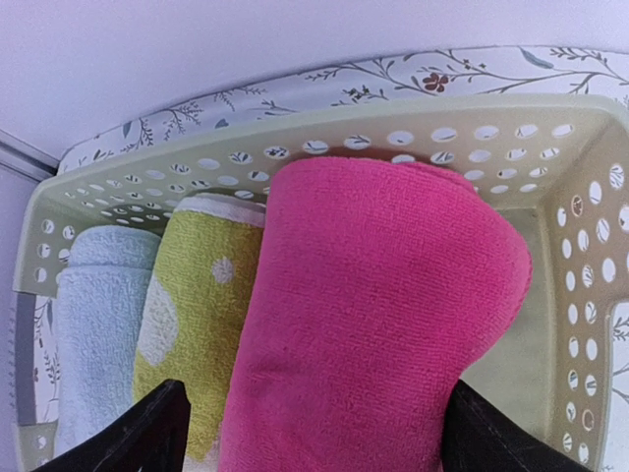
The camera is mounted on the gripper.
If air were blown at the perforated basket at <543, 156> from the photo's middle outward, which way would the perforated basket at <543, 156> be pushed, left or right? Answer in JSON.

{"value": "right"}

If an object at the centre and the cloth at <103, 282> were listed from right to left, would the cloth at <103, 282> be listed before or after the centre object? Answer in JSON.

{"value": "after"}

